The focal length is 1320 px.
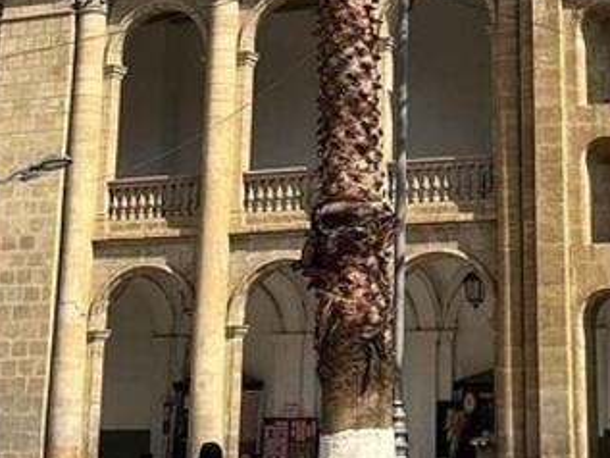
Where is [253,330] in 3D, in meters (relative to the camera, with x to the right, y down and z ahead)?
(-1.01, 2.01, 26.67)

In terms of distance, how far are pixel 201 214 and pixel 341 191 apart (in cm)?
1148

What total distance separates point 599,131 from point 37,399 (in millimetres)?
10528

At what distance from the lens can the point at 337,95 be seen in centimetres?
1156

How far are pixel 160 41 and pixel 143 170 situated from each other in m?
2.78

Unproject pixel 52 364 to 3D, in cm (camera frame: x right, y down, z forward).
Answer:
(-423, 229, 2309)

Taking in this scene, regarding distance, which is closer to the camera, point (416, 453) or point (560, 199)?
point (560, 199)

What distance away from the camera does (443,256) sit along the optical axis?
20.7 metres

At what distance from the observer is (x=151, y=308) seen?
27723mm

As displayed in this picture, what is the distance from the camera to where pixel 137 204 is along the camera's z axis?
77.2 ft

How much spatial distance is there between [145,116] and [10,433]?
23.8ft

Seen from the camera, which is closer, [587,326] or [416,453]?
[587,326]

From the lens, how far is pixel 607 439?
70.2 ft

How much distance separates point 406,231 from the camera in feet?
69.1

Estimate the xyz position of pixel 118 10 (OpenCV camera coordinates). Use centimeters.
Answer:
(-335, -397, 2428)

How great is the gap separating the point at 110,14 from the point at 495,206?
831 cm

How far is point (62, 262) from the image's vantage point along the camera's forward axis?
2354 centimetres

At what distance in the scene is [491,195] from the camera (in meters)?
20.6

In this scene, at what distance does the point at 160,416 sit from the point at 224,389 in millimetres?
5487

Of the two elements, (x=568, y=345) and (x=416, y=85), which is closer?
(x=568, y=345)

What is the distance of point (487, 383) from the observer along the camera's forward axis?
23.9 metres
